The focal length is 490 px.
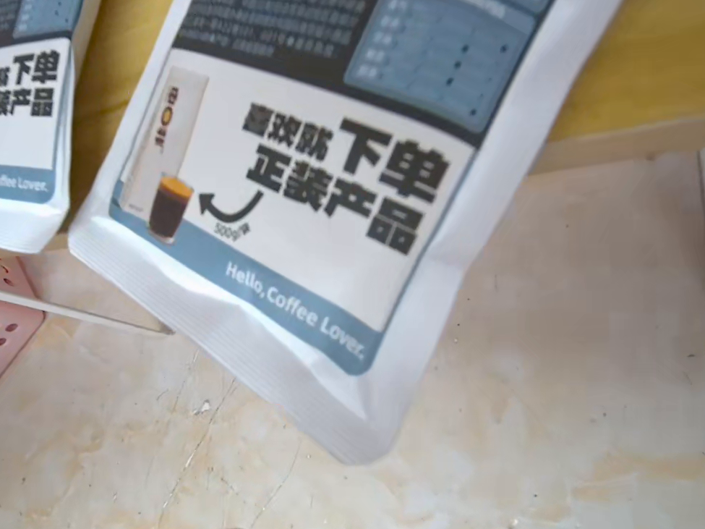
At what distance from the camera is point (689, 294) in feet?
0.764

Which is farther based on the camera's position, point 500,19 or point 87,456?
point 87,456

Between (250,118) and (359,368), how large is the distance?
0.184ft

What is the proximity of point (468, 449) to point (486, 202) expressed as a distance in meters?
0.177

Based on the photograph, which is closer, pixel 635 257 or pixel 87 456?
pixel 635 257

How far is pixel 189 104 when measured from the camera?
0.116 metres

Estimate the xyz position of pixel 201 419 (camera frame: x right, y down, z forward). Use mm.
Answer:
(-94, 89, 282)

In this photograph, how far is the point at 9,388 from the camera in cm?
33.7

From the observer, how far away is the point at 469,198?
0.297ft

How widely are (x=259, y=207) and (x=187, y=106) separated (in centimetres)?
3.5

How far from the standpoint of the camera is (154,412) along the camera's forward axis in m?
0.293

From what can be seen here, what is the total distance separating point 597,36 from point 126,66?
4.52 inches

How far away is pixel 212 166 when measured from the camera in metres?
0.108

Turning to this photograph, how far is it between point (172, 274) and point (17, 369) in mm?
333

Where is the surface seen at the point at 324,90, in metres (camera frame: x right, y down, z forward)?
(-0.007, -0.032, 0.102)

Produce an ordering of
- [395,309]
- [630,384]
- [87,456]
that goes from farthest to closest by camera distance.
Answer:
[87,456] → [630,384] → [395,309]

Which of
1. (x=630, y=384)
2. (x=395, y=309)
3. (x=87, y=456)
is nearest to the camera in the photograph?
(x=395, y=309)

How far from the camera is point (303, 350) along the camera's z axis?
90mm

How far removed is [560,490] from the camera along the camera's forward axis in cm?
22.4

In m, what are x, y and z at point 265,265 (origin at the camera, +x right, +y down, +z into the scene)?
(-0.018, 0.000, 0.098)

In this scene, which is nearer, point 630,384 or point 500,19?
point 500,19

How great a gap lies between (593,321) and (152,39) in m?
0.210

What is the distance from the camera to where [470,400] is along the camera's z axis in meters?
0.244
